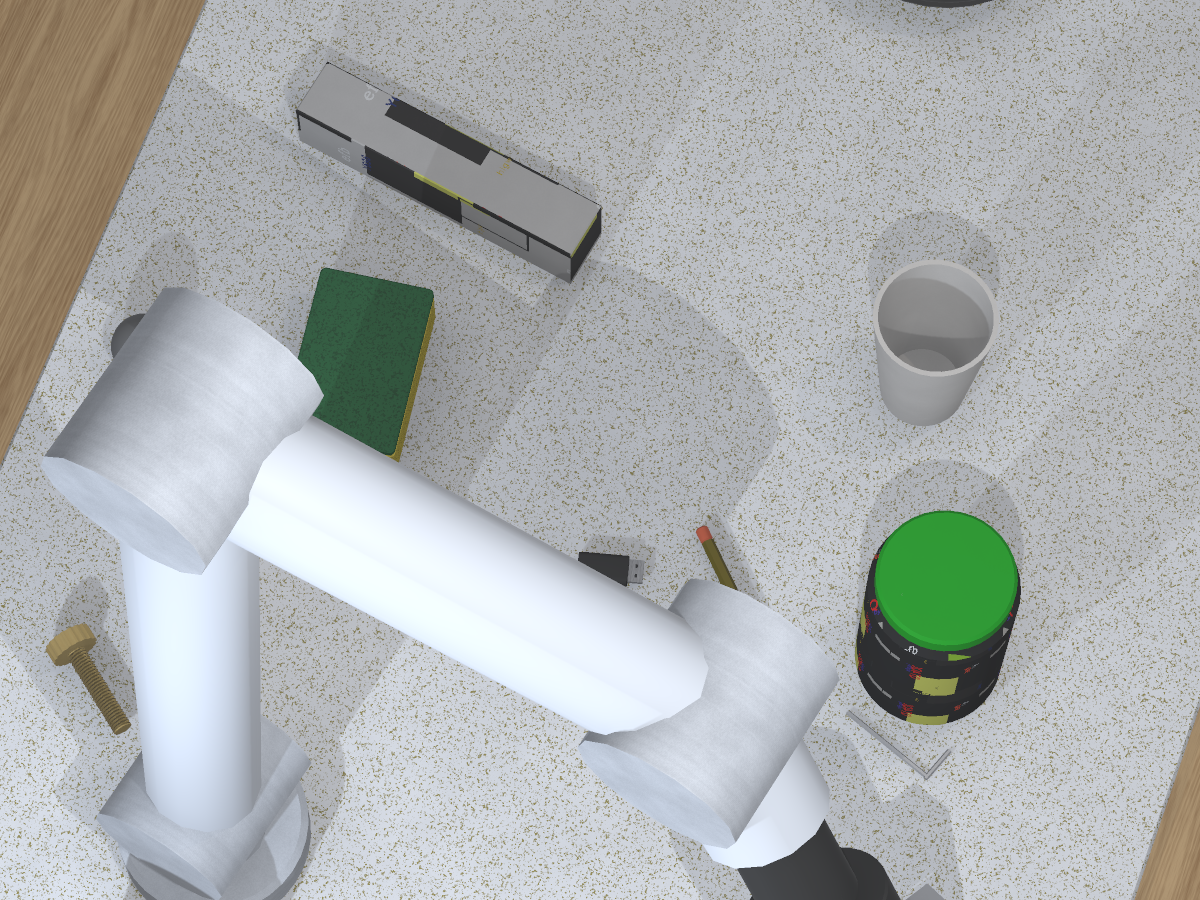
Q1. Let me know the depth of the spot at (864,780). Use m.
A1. 2.72m.

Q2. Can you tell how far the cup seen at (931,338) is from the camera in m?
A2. 2.79m.

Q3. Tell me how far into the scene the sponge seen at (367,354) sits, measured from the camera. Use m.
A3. 2.76m.

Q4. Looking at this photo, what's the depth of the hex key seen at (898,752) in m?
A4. 2.72m.

